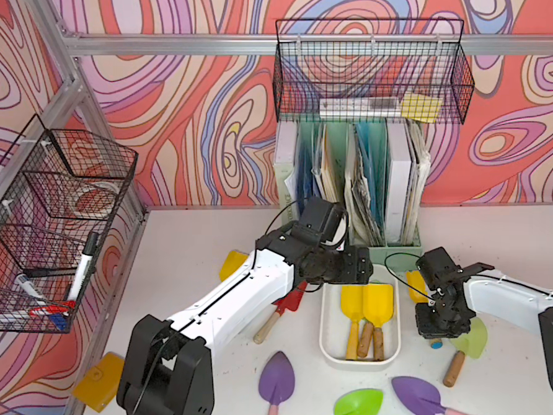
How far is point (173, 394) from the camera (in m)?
0.477
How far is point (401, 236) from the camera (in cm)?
112.3
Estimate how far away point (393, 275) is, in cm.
85.4
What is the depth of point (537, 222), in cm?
121.1
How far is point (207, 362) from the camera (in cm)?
47.6
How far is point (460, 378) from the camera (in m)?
0.926
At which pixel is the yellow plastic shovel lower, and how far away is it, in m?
(416, 290), 0.827 m
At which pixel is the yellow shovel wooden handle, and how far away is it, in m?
(379, 340), 0.958 m
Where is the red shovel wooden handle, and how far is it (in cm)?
(292, 302), 103.1 cm
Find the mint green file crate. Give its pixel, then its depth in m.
(369, 165), 0.981 m
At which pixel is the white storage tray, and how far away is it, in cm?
(333, 324), 100.1 cm
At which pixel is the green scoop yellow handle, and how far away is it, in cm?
(355, 409), 88.1 cm
